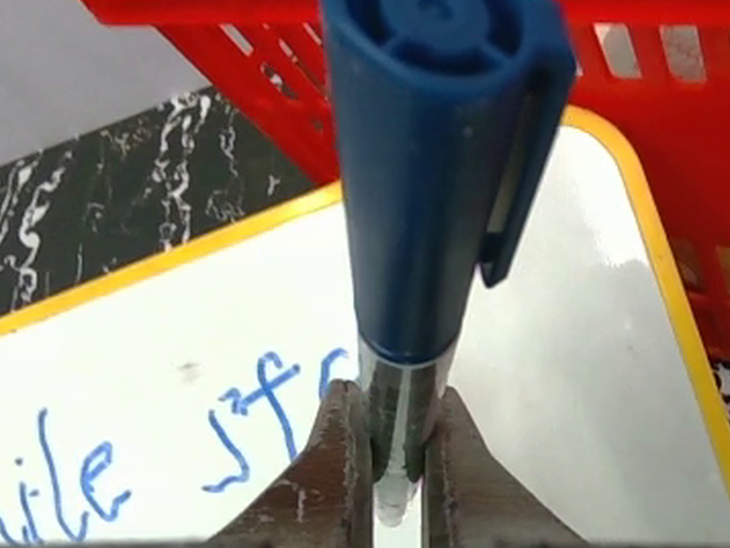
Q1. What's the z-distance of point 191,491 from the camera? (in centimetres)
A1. 25.3 cm.

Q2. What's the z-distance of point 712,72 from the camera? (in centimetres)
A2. 18.3 cm.

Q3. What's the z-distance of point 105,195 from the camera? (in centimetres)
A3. 62.0 cm.

